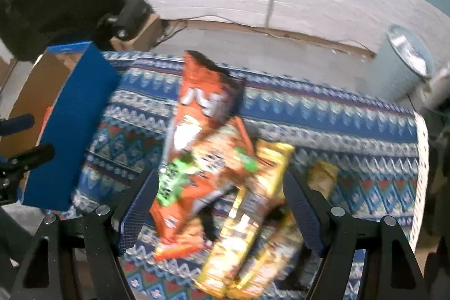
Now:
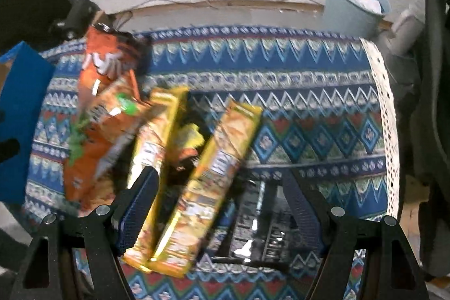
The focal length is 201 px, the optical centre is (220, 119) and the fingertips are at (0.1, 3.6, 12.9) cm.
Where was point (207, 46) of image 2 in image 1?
[299, 102]
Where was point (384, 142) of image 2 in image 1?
[415, 204]
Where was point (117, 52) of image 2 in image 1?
[221, 94]
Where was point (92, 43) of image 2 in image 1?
[192, 75]
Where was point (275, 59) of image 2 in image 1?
[352, 125]
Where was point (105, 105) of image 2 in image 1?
[223, 157]
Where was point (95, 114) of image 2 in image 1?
[210, 164]
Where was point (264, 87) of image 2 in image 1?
[340, 149]
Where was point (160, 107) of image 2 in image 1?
[270, 164]
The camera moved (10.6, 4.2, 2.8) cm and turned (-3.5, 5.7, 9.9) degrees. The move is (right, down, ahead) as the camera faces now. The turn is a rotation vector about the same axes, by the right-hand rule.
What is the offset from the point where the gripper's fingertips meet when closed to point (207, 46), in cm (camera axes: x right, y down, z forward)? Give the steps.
Same point in image 1: (299, 102)
Lens distortion: too large to triangulate
Estimated depth ≈ 28.1 cm
Right of the camera ≈ -1.9 cm
Down from the camera ≈ -10.6 cm
Offset = (right, down, depth) - fingertips = (-1.9, -10.6, 28.1) - (0.1, 3.6, 12.9) = (-2.0, -14.2, 15.2) cm
Would the fingertips close on that exact spot? no
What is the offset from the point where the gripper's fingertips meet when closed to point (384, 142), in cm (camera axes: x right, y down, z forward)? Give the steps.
Same point in image 1: (415, 204)
Lens distortion: too large to triangulate
Estimated depth ≈ 19.6 cm
Right of the camera ≈ 21.5 cm
Down from the camera ≈ 3.1 cm
Offset = (right, down, depth) - fingertips = (21.5, 3.1, 19.6) - (0.1, 3.6, 12.9) = (21.4, -0.5, 6.7) cm
Would the fingertips close on that exact spot? no
